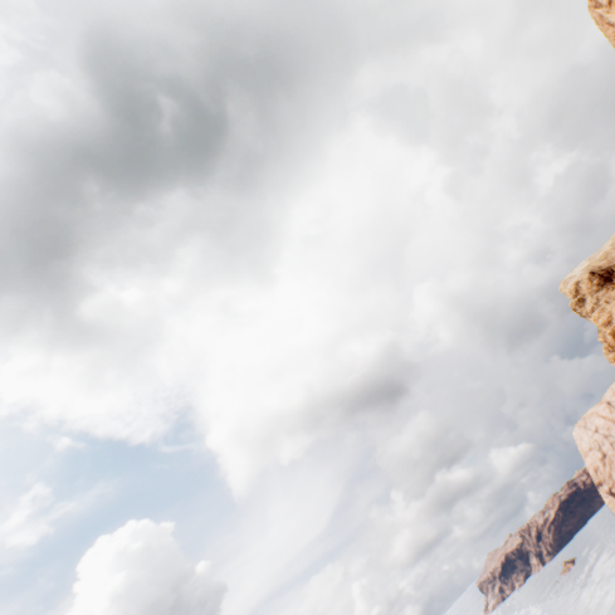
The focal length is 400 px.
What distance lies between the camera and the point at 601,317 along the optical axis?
61078 millimetres

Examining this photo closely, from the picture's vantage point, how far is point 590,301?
6581cm

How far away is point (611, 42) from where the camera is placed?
15.9 metres

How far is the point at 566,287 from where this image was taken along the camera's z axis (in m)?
70.8
